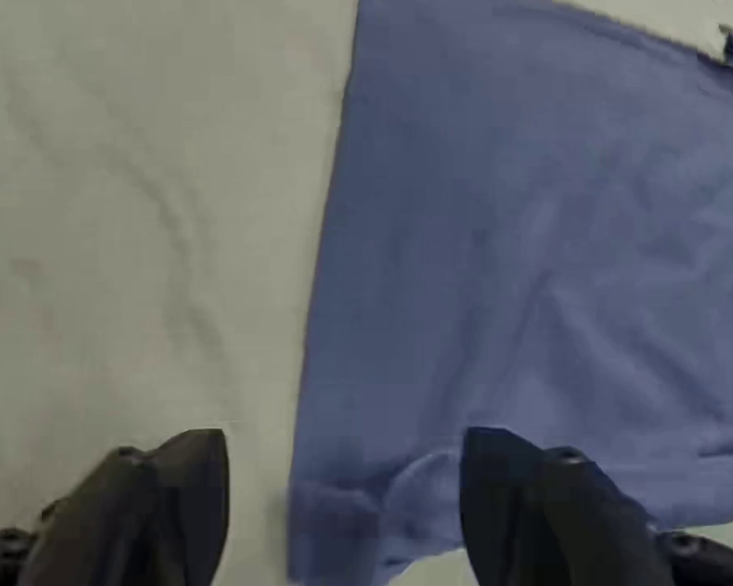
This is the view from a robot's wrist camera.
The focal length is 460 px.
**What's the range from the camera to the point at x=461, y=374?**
7.6 inches

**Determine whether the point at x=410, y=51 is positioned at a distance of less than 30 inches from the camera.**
Yes

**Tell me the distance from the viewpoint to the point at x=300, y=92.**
9.6 inches

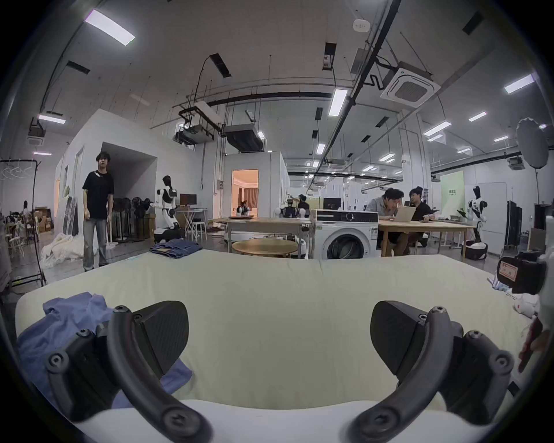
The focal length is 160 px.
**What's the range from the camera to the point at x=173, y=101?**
169.1 inches

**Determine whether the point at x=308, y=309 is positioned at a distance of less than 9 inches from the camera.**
No

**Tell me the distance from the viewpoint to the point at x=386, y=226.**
51.1 inches

